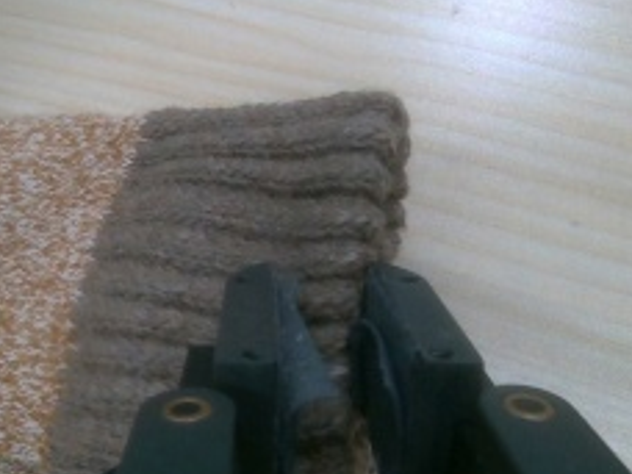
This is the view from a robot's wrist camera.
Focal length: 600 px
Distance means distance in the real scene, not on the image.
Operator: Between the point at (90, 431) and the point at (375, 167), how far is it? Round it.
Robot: 7 cm
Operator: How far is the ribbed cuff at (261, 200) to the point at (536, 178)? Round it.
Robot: 9 cm
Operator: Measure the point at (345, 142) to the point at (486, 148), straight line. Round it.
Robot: 8 cm
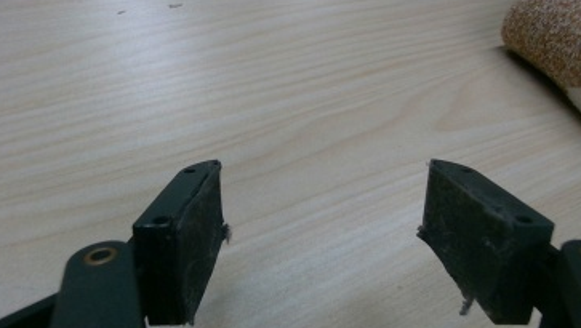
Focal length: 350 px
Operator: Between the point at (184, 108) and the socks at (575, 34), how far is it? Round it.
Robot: 22 cm
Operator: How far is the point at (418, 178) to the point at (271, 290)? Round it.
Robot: 9 cm
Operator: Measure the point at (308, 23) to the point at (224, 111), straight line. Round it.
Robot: 10 cm
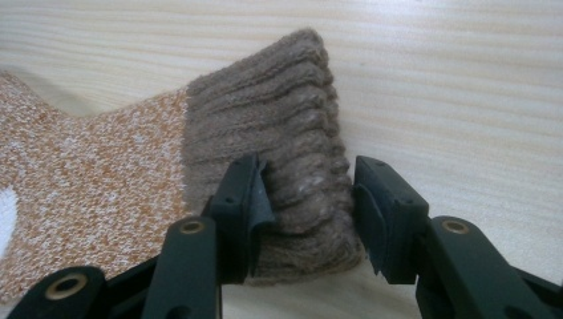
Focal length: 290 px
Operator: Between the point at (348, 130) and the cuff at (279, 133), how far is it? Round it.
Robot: 5 cm
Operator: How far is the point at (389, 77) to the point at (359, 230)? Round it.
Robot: 8 cm
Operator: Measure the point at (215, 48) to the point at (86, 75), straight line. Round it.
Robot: 9 cm
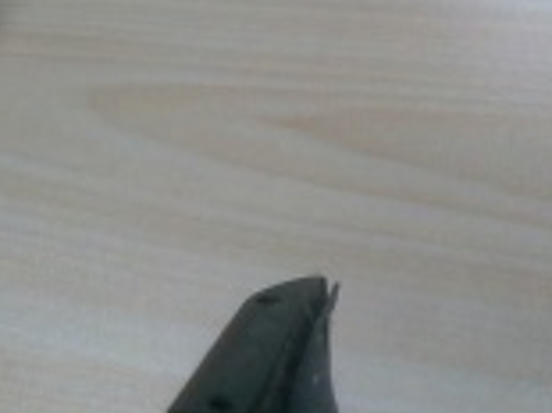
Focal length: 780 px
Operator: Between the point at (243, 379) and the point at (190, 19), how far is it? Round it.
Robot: 15 cm
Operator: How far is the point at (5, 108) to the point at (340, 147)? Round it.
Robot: 9 cm
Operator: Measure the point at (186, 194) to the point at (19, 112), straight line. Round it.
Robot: 6 cm
